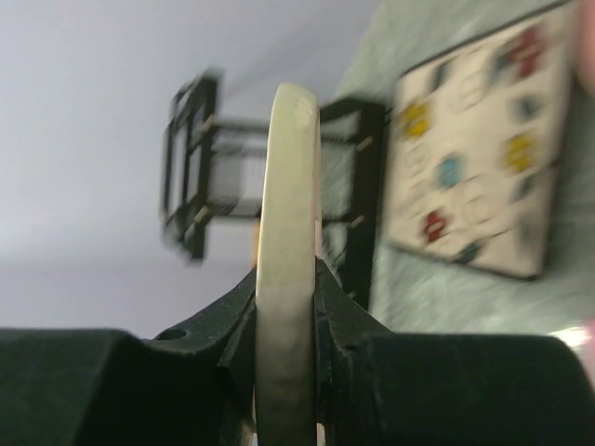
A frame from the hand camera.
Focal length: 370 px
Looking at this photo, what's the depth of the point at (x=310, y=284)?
104 mm

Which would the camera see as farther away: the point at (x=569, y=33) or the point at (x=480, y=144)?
the point at (x=480, y=144)

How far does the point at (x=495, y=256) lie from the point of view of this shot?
309 mm

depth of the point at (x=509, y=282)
310 mm

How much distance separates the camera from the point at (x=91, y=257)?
1006 mm

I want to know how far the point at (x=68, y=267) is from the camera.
984 mm

